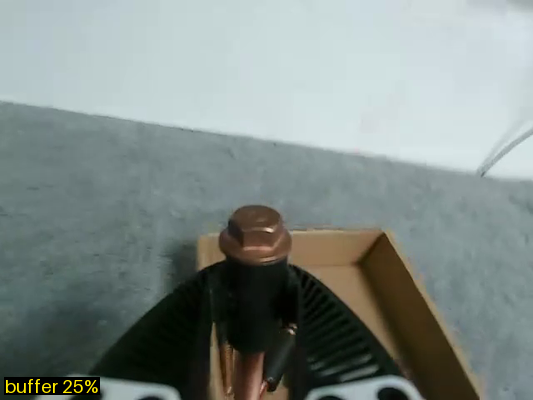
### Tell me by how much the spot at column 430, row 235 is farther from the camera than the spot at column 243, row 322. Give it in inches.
Around 10.3 inches

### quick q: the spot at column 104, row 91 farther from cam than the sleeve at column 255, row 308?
Yep

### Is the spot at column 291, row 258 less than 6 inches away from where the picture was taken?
Nope

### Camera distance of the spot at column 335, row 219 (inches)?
Around 14.5 inches

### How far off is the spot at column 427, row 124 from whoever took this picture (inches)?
Around 17.5 inches

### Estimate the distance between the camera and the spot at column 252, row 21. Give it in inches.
Around 13.9 inches

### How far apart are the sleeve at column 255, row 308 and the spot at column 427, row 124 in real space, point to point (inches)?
Around 15.6 inches

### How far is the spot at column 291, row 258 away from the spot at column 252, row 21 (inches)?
Around 8.8 inches

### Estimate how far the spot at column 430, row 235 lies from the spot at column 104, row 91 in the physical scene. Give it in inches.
Around 14.1 inches

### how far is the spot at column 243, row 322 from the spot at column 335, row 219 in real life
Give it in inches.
Around 10.2 inches

